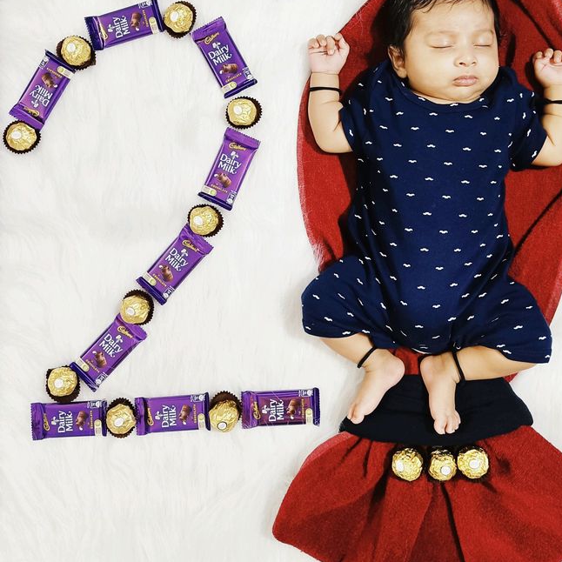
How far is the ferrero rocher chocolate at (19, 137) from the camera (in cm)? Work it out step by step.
Edge pixels: (2, 137), (40, 137)
Actual span ~ 6.0 cm
Span in pixels = 40 - 2 = 38 px
Focal length ~ 710 px
Distance from the camera = focal length * actual span / span in pixels = 710 * 6.0 / 38 = 112.1 cm
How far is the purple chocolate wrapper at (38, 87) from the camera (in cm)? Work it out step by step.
Edge pixels: (59, 60), (21, 121)
Actual span ~ 11.7 cm
Span in pixels = sqrt((59 - 21)**2 + (121 - 60)**2) = 72 px
Distance from the camera = focal length * actual span / span in pixels = 710 * 11.7 / 72 = 115.4 cm
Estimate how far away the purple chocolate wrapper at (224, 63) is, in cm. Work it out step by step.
Edge pixels: (205, 24), (241, 92)
Actual span ~ 12.2 cm
Span in pixels = sqrt((241 - 205)**2 + (92 - 24)**2) = 77 px
Distance from the camera = focal length * actual span / span in pixels = 710 * 12.2 / 77 = 112.5 cm
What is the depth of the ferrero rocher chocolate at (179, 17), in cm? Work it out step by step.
Edge pixels: (179, 1), (179, 38)
Actual span ~ 5.8 cm
Span in pixels = 38 - 1 = 37 px
Distance from the camera = focal length * actual span / span in pixels = 710 * 5.8 / 37 = 111.3 cm
